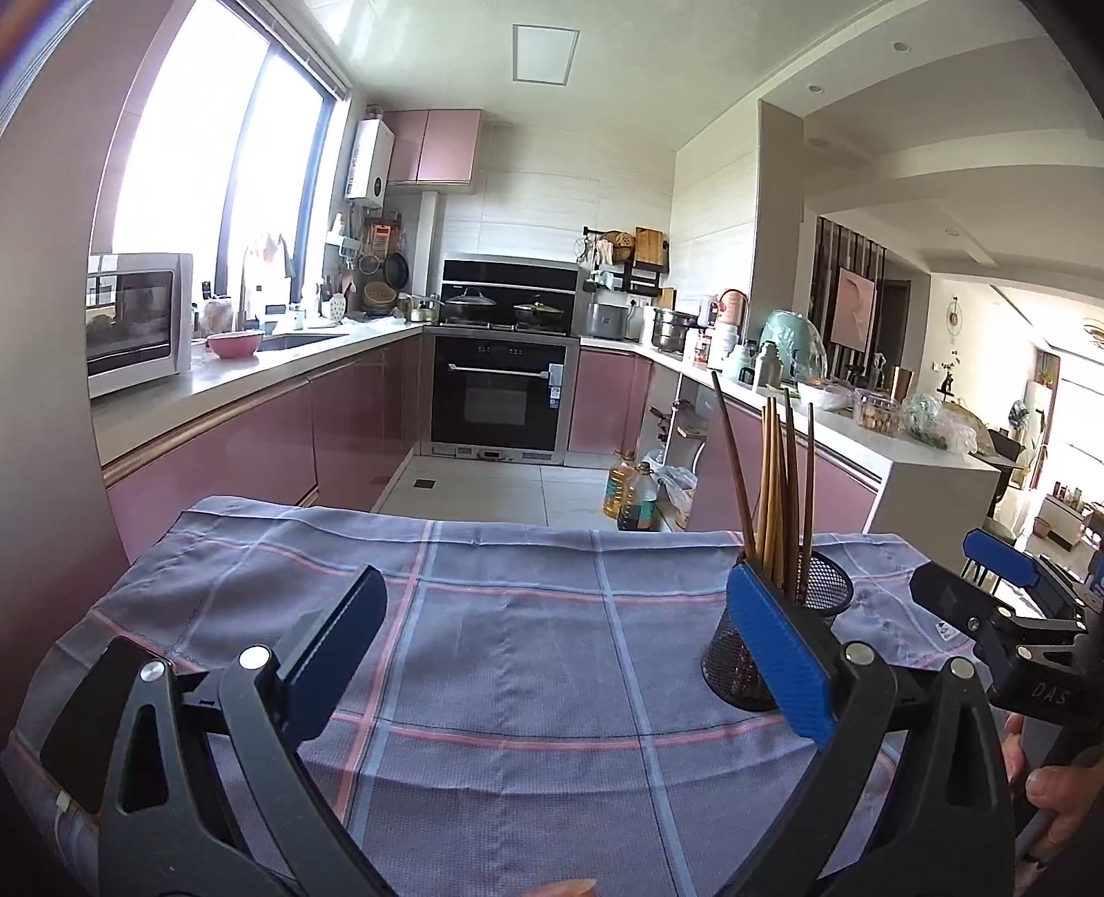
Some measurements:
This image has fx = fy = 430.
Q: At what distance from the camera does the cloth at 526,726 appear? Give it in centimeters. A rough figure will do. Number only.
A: 22
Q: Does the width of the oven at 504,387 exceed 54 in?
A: No
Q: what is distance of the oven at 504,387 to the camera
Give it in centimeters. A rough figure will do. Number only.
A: 240
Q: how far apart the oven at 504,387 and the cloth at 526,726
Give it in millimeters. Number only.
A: 2260
